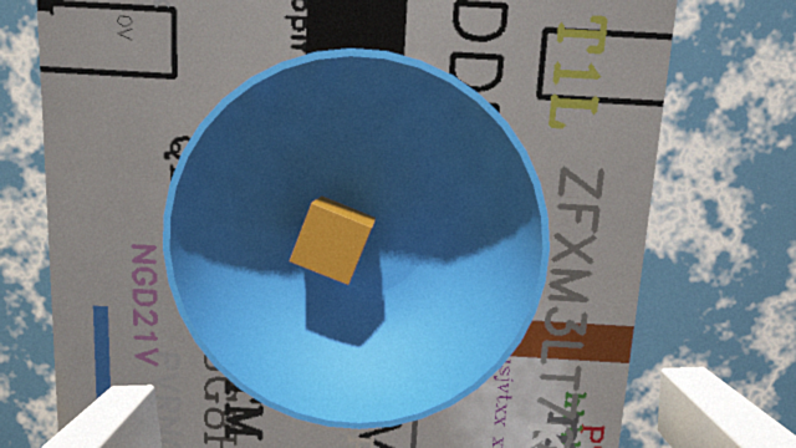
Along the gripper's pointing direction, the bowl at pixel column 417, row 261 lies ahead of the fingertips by 0.179 m.
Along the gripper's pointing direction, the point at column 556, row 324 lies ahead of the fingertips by 0.181 m.
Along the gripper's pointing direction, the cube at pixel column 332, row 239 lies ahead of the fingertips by 0.151 m.
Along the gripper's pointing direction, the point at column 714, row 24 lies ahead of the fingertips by 0.186 m.
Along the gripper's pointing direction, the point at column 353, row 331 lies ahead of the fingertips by 0.173 m.
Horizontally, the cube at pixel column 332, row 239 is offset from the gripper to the left.
